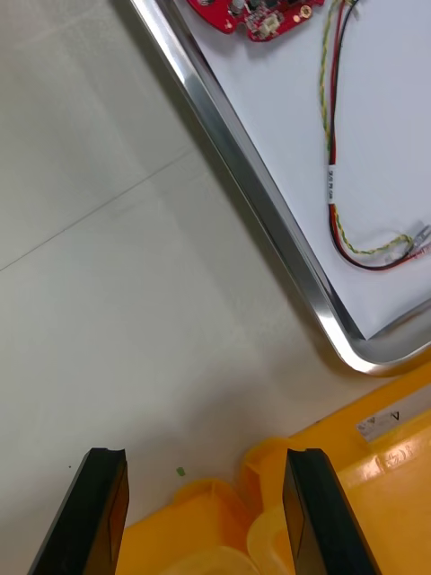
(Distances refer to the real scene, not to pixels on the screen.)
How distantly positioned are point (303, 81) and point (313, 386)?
0.659ft

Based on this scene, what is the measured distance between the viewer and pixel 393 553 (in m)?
0.29

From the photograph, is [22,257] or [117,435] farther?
[117,435]

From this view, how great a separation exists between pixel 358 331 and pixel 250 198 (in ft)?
0.40

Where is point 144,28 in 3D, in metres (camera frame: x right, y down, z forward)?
(-0.036, -0.148, 0.201)

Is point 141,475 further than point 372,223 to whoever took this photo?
Yes

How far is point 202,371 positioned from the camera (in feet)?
0.81

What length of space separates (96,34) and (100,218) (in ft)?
0.34

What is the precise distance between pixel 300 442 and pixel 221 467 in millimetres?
62

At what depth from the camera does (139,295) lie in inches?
9.15

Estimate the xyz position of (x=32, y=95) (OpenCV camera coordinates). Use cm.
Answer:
(-10.2, -11.1, 20.4)

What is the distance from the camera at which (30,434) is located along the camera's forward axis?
24.9 centimetres

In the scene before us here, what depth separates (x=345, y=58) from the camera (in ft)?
0.70

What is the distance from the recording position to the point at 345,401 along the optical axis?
260mm

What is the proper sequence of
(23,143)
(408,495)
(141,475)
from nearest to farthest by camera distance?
(23,143) < (141,475) < (408,495)

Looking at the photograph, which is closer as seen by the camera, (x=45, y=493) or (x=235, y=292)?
(x=235, y=292)

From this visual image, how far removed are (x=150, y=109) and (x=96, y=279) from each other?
0.11 m

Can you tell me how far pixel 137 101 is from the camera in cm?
20.8

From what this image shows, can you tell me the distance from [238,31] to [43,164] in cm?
14.0

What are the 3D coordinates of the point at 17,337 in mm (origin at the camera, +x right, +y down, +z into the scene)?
(-126, 33, 233)

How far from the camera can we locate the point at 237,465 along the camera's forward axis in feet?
0.87

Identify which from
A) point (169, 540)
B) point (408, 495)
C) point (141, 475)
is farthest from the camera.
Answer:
point (408, 495)

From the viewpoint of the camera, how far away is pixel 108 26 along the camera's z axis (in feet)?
0.65
